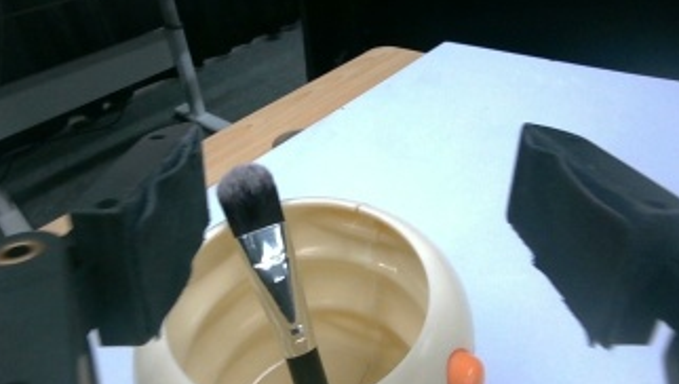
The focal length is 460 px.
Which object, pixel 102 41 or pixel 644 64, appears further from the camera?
pixel 102 41

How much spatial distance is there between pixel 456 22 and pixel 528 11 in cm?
17.0

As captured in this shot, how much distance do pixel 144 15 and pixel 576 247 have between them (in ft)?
6.06

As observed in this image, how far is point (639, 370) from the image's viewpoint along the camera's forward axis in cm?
21.4

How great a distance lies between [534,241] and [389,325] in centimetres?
9.7

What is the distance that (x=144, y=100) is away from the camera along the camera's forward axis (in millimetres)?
2113

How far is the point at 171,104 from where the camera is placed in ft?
6.76

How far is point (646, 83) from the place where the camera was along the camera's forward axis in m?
0.44

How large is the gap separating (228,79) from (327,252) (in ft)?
7.06

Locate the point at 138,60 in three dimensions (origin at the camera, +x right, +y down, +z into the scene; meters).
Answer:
(-0.746, -0.489, 1.655)

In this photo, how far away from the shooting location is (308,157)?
0.38 m

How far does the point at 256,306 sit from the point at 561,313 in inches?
6.23

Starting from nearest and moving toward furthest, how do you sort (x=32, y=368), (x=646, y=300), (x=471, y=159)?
1. (x=32, y=368)
2. (x=646, y=300)
3. (x=471, y=159)

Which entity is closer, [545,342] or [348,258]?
[348,258]

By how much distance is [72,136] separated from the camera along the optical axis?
188.7cm

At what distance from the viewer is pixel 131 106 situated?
2.07 m

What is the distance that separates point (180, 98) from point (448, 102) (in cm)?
190.2

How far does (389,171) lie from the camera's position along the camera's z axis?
354 millimetres

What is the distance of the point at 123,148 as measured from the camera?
5.802ft

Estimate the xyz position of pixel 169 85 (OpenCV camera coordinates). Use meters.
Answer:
(-0.841, -0.528, 2.224)

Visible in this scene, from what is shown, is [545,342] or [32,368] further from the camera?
[545,342]

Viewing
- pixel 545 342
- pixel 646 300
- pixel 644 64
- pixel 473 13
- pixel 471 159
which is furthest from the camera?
pixel 473 13

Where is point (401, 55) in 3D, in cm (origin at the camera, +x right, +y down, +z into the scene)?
(8.1, -17.7, 59.1)
